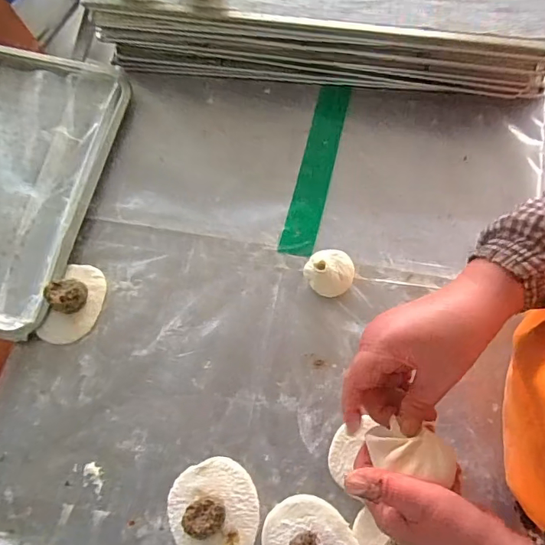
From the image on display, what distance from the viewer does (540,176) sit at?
1.880ft

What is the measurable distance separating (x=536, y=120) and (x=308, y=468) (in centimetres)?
53.2

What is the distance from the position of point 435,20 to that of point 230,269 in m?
0.403

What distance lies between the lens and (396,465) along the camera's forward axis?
29.8cm

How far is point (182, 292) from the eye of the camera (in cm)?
58.2

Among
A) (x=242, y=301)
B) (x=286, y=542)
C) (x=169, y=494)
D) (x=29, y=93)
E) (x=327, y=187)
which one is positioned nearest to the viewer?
(x=286, y=542)

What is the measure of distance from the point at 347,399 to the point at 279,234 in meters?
0.308

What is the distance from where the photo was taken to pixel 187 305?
22.67 inches

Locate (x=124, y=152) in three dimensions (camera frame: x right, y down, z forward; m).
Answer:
(-0.194, -0.157, 0.668)

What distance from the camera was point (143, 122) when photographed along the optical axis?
0.686 meters

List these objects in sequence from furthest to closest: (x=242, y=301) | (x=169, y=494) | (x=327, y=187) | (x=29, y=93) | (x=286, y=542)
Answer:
(x=29, y=93)
(x=327, y=187)
(x=242, y=301)
(x=169, y=494)
(x=286, y=542)

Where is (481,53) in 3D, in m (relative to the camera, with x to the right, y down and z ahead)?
(0.257, -0.266, 0.568)

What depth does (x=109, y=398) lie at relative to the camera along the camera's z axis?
550 millimetres

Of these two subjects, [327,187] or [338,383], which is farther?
[327,187]

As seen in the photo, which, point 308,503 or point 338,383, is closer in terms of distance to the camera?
point 308,503

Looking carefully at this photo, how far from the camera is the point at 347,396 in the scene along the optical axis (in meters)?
0.321

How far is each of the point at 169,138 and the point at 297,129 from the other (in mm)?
175

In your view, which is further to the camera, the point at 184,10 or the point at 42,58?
the point at 42,58

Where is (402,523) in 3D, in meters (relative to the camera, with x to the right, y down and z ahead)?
(0.083, 0.161, 0.280)

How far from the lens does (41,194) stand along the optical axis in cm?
66.3

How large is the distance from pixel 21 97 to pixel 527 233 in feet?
2.286

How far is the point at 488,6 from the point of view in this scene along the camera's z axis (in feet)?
1.921

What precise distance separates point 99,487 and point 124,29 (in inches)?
22.94
